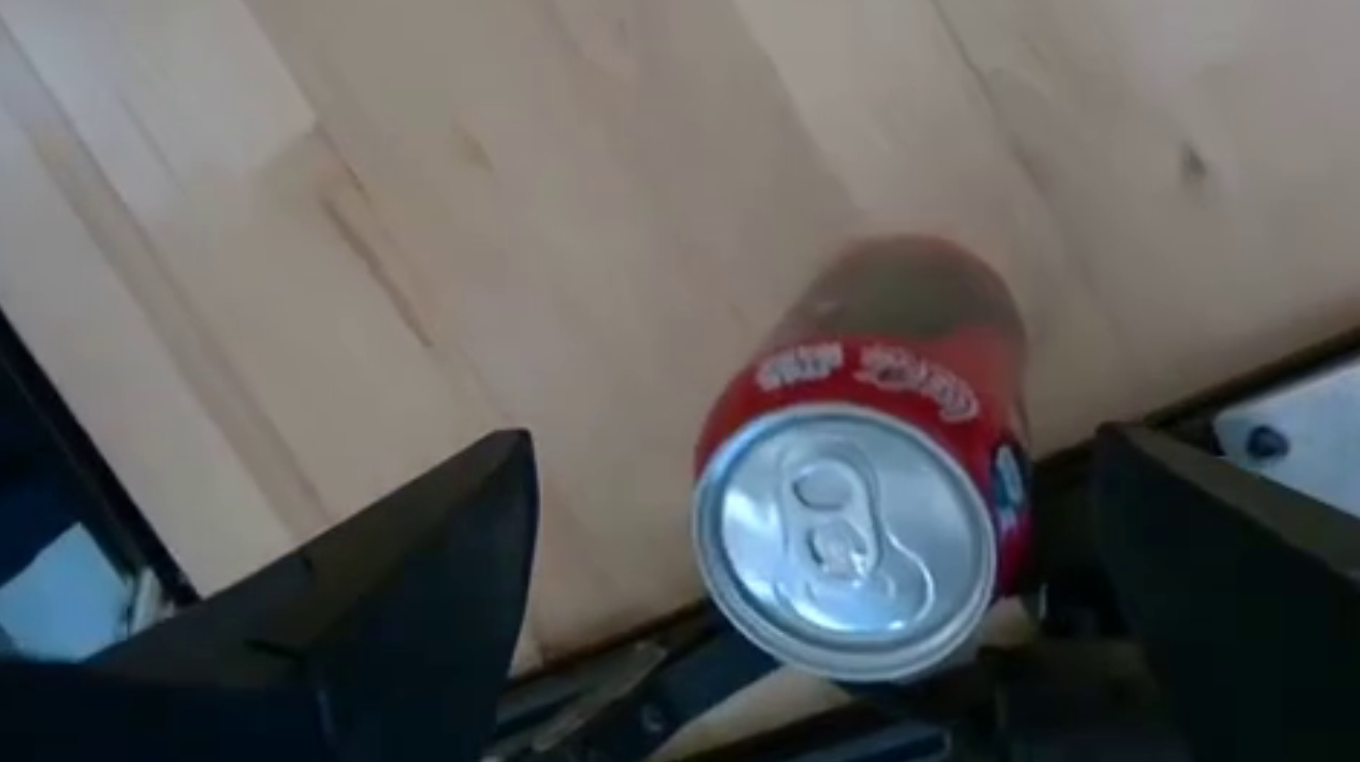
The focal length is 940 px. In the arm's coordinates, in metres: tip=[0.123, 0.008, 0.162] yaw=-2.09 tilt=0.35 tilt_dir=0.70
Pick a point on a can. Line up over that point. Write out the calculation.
Can: pixel (864, 431)
Spot straight below the gripper: (902, 349)
Gap right in the picture ≈ -0.004 m
Gap up in the picture ≈ -0.011 m
Picture right, in the arm's axes = (cos(yaw), sin(yaw)) = (cos(-2.09), sin(-2.09)) = (-0.496, -0.868)
Picture up, in the arm's axes = (-sin(yaw), cos(yaw)) = (0.868, -0.496)
Move = gap right * picture right + gap up * picture up = -0.004 * (-0.496, -0.868) + (-0.011) * (0.868, -0.496) = (-0.008, 0.009) m
Target = tip + move = (0.123, 0.008) + (-0.008, 0.009) = (0.115, 0.017) m
Length of the move = sqrt((-0.008)^2 + 0.009^2) = 0.012 m
Already lined up (within 0.02 m)? 0.012 < 0.02, so yes
